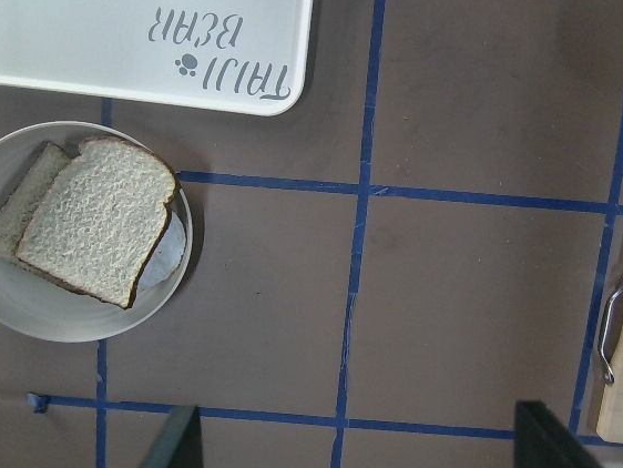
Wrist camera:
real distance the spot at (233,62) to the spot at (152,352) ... 29.1 centimeters.
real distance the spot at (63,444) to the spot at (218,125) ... 36.5 centimeters.
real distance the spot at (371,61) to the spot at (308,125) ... 8.1 centimeters.
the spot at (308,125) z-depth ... 47.6 centimeters.
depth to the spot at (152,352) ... 51.6 centimeters.
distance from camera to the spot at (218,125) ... 47.8 centimeters.
